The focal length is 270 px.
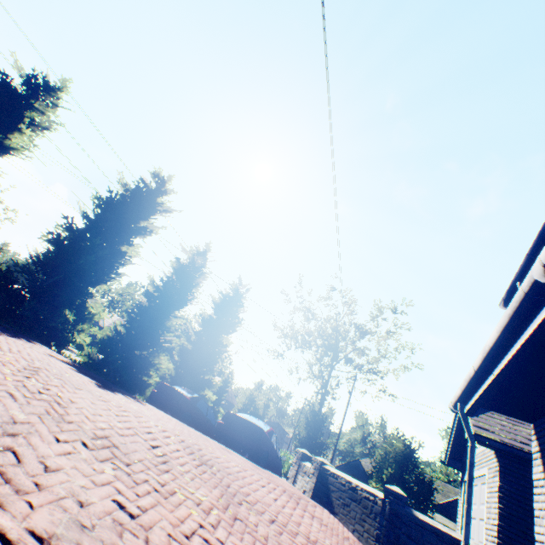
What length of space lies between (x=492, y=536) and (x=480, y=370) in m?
5.72

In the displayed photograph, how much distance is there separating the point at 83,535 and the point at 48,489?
1.53 feet

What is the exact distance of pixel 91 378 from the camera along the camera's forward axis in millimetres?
7199

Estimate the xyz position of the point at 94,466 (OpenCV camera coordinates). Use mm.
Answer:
(-1648, 1798, 2529)

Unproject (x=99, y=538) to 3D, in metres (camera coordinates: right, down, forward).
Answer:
(-1.09, 1.67, 1.71)

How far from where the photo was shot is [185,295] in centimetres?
1794

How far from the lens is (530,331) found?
3.30m

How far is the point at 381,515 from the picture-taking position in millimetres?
5277

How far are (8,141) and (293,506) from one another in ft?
44.5

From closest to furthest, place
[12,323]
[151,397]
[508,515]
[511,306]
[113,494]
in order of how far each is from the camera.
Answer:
1. [113,494]
2. [511,306]
3. [508,515]
4. [12,323]
5. [151,397]

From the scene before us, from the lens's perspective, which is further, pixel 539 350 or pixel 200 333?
pixel 200 333

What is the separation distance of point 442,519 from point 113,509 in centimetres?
4039

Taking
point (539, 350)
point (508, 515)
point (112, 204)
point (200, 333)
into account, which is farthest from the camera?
point (200, 333)

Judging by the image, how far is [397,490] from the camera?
5453 mm

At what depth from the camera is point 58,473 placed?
2.13 metres

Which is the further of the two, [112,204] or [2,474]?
[112,204]

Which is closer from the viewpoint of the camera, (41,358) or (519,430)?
(41,358)

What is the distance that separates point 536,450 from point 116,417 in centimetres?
778

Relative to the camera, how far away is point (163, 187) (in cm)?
1550

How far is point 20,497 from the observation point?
1.69 m

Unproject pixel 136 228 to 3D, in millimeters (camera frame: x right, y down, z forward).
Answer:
(-6861, -2215, 13766)

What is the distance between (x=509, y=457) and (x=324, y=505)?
5.10m

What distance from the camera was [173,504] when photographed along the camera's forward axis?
267cm
